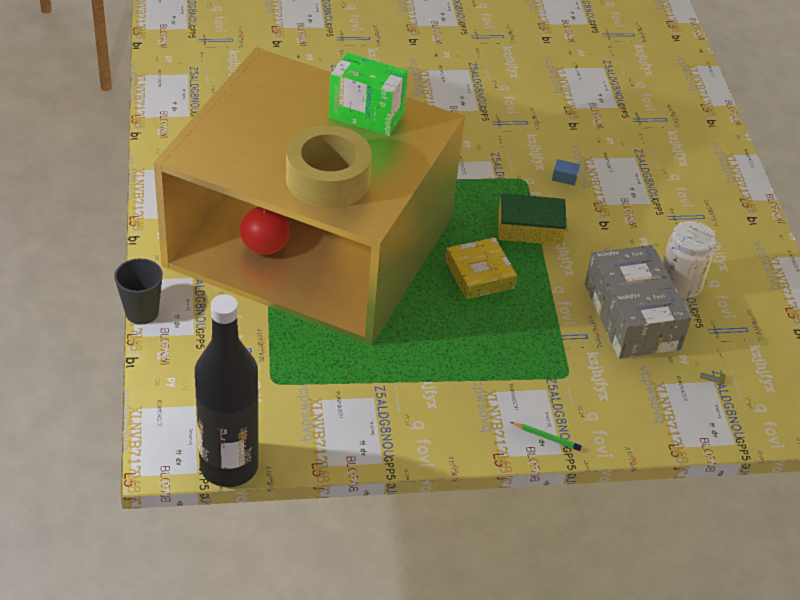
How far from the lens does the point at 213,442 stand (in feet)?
5.691

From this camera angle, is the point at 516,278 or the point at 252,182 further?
the point at 516,278

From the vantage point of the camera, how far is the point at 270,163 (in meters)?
1.930

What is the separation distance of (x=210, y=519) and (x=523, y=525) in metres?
0.610

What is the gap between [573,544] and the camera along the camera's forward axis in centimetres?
274.0

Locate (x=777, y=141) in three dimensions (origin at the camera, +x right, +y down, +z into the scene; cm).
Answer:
(97.7, -41.0, 364.4)

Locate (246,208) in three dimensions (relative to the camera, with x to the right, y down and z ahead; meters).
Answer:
(-0.233, -0.139, 2.140)

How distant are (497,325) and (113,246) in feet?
4.725

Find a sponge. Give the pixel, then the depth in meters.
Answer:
(532,219), 2.124 meters

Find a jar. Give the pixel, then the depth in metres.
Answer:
[689,257], 2.024 metres

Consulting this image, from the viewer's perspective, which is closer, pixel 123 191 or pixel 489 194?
pixel 489 194

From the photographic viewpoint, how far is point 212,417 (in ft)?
5.575

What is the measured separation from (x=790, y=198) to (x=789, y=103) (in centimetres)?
38.8

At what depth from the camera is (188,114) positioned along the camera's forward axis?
2302 millimetres

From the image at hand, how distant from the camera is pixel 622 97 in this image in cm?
241.3

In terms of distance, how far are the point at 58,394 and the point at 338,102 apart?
1.212 meters

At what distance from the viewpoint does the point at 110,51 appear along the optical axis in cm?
371.2

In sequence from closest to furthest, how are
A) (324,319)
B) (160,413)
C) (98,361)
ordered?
1. (160,413)
2. (324,319)
3. (98,361)

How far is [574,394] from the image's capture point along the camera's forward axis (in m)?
1.945
